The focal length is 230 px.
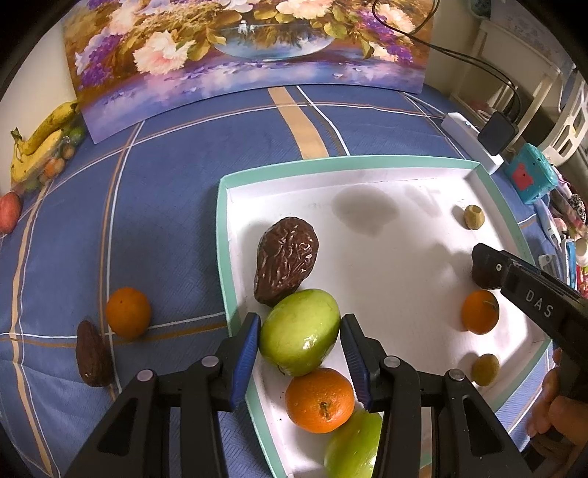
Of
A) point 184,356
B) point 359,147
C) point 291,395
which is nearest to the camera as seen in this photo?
point 291,395

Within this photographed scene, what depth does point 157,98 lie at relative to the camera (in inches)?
8.40

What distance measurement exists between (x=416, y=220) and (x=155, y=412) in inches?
8.54

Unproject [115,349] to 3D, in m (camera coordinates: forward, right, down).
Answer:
(0.122, -0.141, 0.071)

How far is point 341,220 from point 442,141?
0.24m

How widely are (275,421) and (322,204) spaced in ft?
0.53

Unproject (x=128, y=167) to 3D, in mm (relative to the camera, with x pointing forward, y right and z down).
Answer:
(186, -191, -103)

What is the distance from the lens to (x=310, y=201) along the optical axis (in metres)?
0.18

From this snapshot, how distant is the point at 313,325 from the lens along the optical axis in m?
0.10

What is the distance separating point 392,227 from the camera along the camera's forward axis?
174 mm

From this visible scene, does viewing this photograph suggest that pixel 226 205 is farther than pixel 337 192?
No

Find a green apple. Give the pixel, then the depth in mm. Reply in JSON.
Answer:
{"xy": [300, 331], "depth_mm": 99}

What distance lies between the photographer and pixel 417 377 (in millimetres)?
62

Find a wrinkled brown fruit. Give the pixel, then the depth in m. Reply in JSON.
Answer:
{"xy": [286, 259], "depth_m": 0.128}

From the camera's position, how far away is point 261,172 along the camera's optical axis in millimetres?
155

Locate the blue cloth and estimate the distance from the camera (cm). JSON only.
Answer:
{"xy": [176, 206], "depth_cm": 17.0}

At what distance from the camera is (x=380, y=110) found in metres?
0.25

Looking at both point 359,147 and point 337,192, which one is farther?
point 359,147

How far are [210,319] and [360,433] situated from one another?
0.12 m

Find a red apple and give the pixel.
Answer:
(9,212)

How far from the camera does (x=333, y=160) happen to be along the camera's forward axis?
163mm
